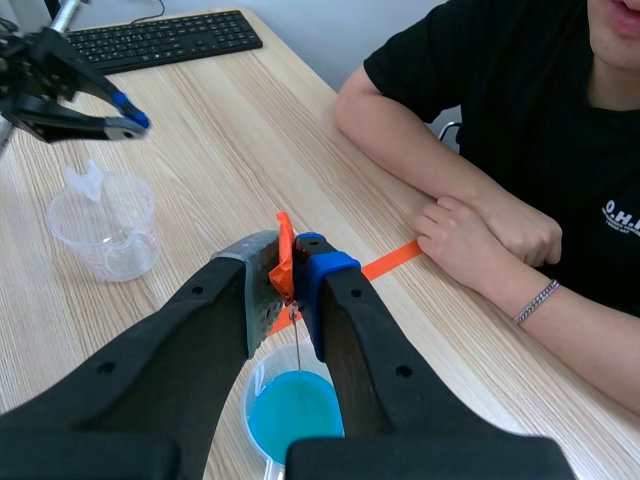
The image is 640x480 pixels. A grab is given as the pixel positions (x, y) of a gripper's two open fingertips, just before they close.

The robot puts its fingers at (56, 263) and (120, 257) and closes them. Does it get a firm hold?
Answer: No

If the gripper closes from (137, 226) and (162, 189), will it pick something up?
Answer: No

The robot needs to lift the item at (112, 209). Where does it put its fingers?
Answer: [[127, 232], [169, 250]]

